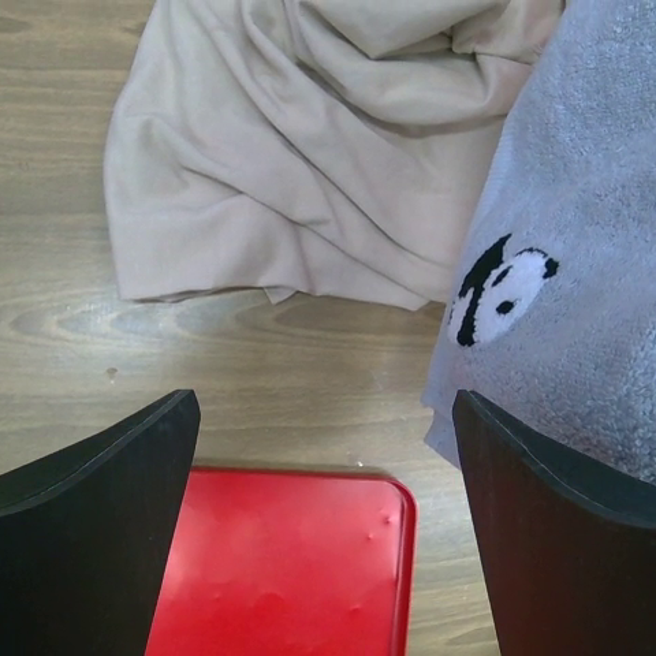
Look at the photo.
Does the beige cloth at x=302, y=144 lie left or right of the jaws?
[A] right
[B] left
-> [B]
how far ahead of the gripper tips is the beige cloth along its axis
[A] 33.7cm
[B] 18.7cm
-> [B]
Need the left-right offset of the red lid wrt the fingertips.
[A] left by 2.7cm
[B] right by 2.7cm
-> [A]
From the tips of the fingers, how far is it to the grey towel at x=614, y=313?
[A] 7.8cm
[B] 16.3cm
-> [A]
